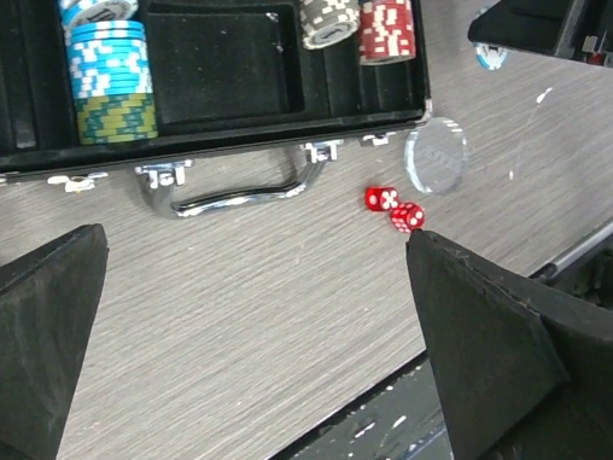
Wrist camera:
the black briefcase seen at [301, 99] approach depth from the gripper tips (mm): 170
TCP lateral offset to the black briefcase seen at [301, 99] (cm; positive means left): -2.7
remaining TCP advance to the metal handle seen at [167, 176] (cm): 10.0
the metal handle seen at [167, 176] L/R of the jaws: left
